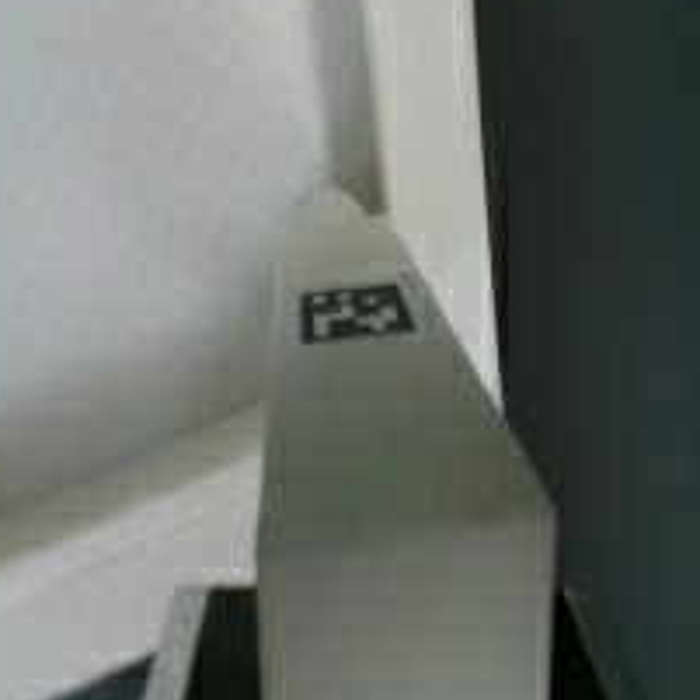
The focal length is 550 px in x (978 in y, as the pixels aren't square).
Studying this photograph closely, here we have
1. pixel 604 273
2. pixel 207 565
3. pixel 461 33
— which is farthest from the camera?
pixel 604 273

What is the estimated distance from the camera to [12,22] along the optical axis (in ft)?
0.521

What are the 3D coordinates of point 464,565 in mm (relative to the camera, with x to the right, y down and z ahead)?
(13, 14, 64)

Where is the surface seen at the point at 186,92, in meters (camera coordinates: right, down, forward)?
(-0.050, -0.044, 0.167)

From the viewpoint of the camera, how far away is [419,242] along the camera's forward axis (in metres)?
0.159

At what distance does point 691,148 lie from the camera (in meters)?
0.191

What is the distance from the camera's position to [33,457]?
7.18 inches

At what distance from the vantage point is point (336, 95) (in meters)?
0.172

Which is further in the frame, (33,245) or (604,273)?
(604,273)

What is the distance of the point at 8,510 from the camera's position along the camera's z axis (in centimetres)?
18.5

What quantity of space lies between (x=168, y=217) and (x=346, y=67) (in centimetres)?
6.2

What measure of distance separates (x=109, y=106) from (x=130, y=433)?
0.197 feet

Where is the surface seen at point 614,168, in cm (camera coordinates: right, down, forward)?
(9.1, -3.5, 19.0)

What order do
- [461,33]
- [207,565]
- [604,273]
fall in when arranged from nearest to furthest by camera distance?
[461,33] → [207,565] → [604,273]

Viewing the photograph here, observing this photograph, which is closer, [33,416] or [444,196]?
[444,196]

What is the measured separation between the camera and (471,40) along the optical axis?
0.150 m

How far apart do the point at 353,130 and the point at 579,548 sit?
0.128 metres

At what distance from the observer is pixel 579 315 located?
0.650 ft

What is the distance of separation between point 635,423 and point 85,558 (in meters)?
0.193

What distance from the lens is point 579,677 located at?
0.262 ft

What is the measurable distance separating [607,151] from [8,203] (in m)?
0.194

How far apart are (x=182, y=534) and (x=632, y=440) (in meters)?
0.163

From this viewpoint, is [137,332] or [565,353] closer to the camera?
[137,332]
